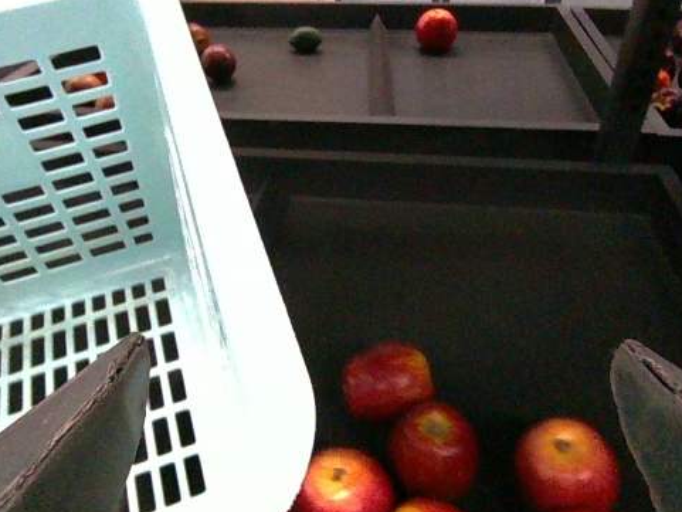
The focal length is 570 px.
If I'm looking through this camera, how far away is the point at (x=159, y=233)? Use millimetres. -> 383 mm from the camera.
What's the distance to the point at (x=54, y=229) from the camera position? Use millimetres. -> The camera is 361 mm from the point at (x=54, y=229).
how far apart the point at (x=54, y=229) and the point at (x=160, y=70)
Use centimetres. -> About 18.0 cm, straight-line.
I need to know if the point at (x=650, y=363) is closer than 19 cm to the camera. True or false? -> True.
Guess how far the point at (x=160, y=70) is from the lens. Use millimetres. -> Looks like 232 mm.
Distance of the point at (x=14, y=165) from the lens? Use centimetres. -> About 31.3 cm.
